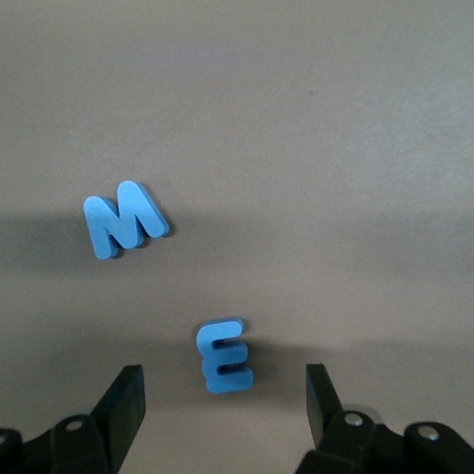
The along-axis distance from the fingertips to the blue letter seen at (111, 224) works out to 35 millimeters.
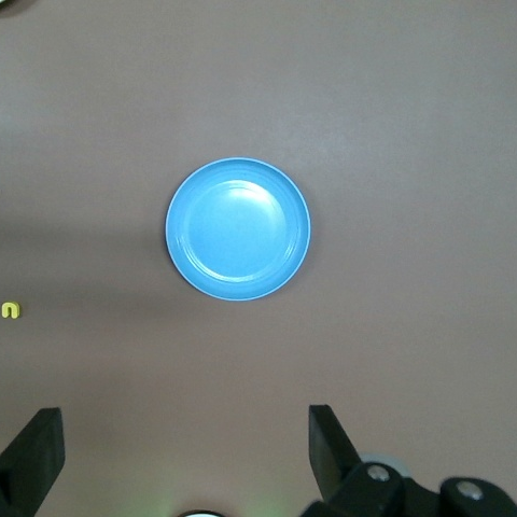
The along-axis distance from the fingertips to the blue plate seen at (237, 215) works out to 431 millimeters.
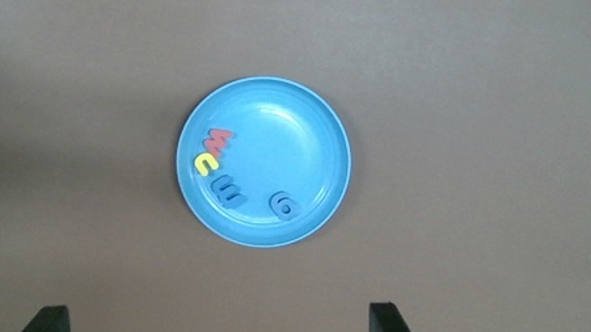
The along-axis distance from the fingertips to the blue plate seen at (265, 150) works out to 429 millimeters.
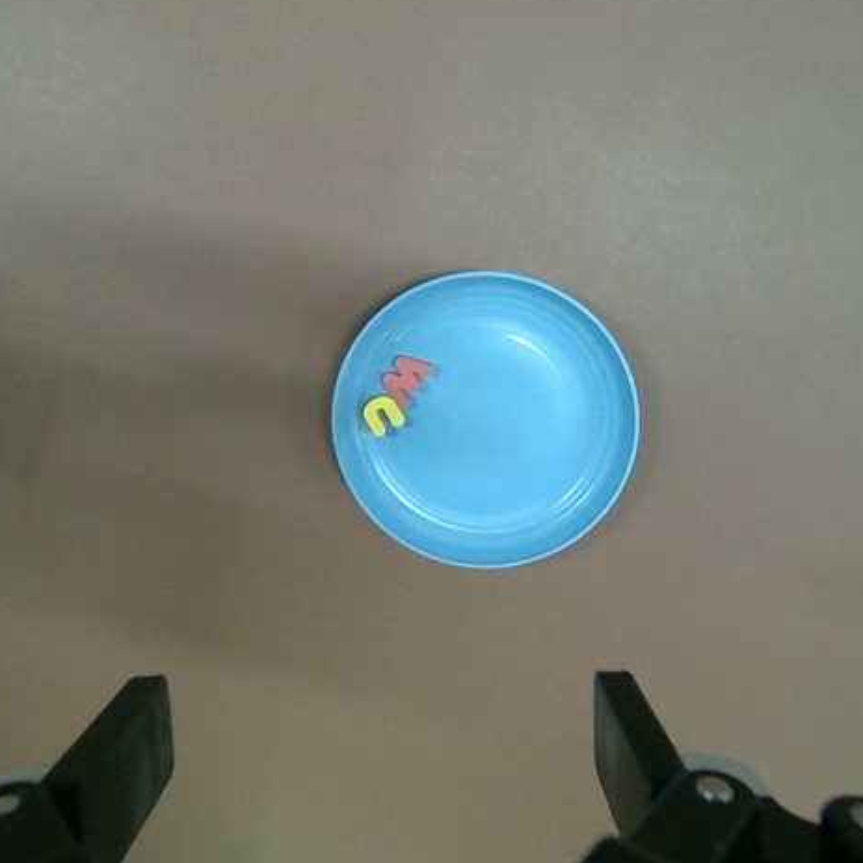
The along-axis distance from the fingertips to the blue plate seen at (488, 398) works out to 320 millimeters.
